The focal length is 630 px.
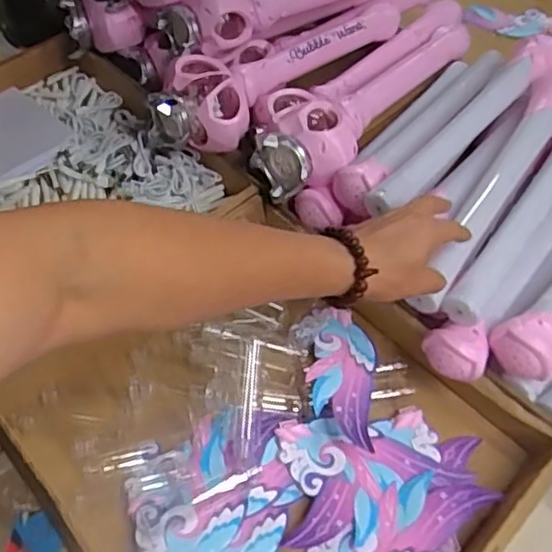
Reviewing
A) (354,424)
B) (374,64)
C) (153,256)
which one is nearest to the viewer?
(153,256)

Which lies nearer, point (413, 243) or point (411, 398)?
point (413, 243)

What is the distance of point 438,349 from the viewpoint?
0.57 m

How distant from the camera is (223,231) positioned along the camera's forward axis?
14.91 inches

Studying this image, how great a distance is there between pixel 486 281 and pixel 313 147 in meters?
0.21

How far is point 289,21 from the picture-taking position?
0.84m

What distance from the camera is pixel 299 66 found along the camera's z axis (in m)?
0.77

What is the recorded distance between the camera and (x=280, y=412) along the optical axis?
0.60 meters

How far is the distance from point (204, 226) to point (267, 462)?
274mm

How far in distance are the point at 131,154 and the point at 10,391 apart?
0.30m

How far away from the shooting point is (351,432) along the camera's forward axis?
572 millimetres

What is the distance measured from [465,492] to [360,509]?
9.3cm

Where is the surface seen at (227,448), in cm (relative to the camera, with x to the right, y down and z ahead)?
(-4.5, 15.3, 57.9)

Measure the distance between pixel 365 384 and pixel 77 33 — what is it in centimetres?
55.2

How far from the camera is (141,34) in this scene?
80.5 centimetres

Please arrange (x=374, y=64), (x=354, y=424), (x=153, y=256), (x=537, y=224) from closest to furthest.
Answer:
(x=153, y=256), (x=354, y=424), (x=537, y=224), (x=374, y=64)

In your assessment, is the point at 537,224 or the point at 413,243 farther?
the point at 537,224

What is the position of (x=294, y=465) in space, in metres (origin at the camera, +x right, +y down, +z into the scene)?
(0.015, 0.164, 0.571)

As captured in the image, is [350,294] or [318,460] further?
[318,460]

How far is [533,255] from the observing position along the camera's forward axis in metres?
0.63

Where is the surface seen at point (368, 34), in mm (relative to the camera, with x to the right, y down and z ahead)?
(121, -317, 818)

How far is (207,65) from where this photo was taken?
69.7 centimetres

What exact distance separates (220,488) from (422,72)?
1.811 feet
